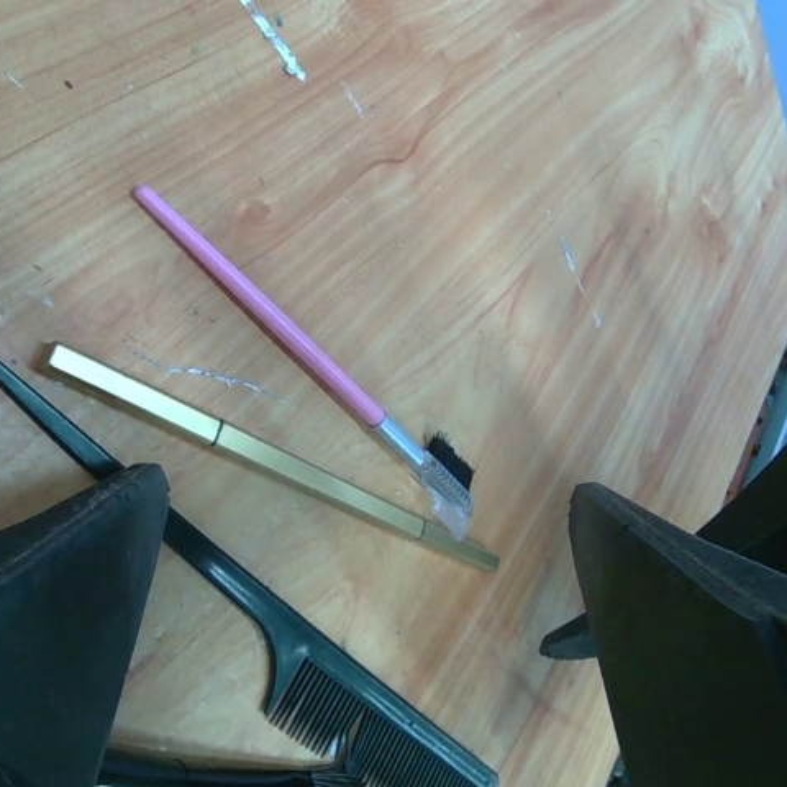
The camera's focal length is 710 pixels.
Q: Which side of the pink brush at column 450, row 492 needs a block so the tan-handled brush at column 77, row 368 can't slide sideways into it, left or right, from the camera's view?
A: Left.
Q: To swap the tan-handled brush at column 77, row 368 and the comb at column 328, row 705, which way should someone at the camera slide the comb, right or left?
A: Left.
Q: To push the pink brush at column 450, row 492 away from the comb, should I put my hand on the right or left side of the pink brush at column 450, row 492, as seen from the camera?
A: Left.
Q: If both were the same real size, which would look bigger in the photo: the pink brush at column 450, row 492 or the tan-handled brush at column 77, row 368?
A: The tan-handled brush.
